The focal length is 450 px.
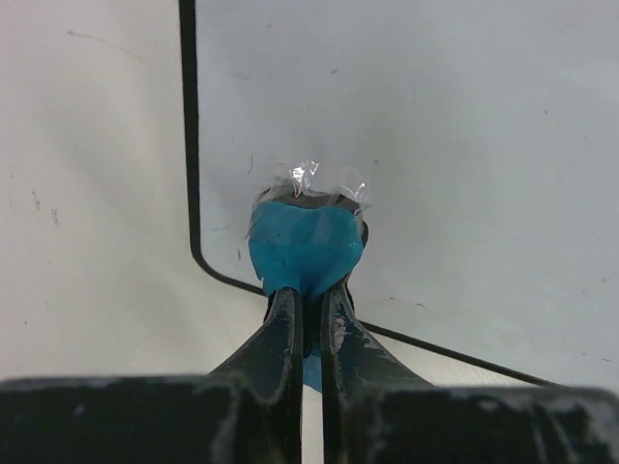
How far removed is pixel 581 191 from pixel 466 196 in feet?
0.23

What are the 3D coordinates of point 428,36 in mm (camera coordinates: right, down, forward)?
(76, -126, 286)

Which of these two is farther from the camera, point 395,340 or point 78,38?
point 78,38

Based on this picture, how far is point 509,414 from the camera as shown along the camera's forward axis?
32 millimetres

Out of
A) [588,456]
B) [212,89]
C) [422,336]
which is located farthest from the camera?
[212,89]

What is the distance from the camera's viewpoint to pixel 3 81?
28.6 centimetres

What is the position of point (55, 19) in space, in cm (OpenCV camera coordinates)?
(-16.4, -13.7, 29.3)

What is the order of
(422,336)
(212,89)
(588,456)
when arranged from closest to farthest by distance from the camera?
(588,456) < (422,336) < (212,89)

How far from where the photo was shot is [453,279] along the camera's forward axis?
260 mm

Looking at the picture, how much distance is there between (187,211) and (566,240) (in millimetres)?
226

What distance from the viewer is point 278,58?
28.5cm

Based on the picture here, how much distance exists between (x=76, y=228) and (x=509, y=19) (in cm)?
30.3

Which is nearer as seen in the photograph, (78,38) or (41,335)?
(41,335)

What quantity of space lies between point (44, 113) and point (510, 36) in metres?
0.30

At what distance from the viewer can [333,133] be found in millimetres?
276

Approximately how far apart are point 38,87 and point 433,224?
0.852ft

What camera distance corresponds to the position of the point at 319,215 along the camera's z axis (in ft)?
0.42

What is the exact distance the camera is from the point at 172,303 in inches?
10.35

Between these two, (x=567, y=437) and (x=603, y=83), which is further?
(x=603, y=83)

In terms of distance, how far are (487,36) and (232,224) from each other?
20.2cm

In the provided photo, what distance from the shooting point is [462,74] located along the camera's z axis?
0.28 m

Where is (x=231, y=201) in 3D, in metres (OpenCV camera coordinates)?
(-0.047, -0.018, 0.270)

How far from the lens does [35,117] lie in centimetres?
28.2
